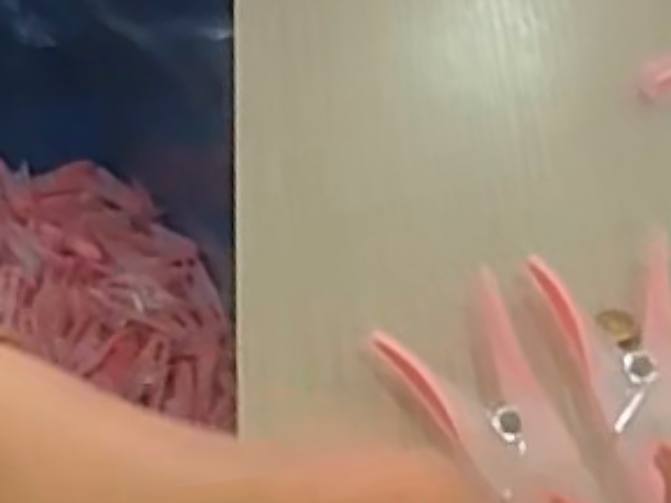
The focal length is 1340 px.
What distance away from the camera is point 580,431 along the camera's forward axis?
320mm

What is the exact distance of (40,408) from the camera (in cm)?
26.3

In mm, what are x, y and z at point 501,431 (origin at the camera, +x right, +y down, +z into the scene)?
(38, 42, 315)

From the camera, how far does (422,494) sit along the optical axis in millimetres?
222

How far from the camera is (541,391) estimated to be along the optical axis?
0.326m

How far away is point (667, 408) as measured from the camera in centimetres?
32.3

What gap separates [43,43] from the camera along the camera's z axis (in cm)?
111.7

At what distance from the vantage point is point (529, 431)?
0.318m

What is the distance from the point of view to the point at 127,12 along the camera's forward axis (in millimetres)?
1060

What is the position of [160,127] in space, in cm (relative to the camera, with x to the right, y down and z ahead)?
(-14.5, -10.3, 109.9)

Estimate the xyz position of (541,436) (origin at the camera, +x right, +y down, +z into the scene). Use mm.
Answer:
(48, 43, 318)

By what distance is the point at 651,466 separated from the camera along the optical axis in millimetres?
316
